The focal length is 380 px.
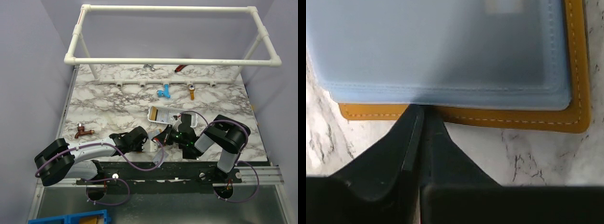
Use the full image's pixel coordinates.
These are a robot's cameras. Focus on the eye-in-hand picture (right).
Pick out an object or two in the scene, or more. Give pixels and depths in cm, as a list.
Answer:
- card holder (575, 28): 11.0 cm

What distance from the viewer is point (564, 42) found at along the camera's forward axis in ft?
0.361

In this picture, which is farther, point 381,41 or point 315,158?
point 315,158

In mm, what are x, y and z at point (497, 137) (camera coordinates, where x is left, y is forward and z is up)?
(-16, 148, -9)

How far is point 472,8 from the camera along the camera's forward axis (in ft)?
0.365

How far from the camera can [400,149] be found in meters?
0.098

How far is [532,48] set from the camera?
0.112 m

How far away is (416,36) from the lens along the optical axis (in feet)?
0.403

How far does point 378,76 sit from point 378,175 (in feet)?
0.210

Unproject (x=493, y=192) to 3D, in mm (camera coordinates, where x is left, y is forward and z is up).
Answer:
(-3, 34, -7)

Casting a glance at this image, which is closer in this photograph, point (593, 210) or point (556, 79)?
point (593, 210)

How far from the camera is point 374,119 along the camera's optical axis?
164 mm

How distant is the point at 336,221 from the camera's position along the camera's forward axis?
0.041 m

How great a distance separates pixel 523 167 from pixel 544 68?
51 millimetres

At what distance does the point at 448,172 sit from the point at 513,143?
2.66 inches

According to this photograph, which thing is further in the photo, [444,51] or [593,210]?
[444,51]

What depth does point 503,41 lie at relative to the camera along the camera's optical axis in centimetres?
11.4

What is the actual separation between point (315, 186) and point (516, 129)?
0.114 m
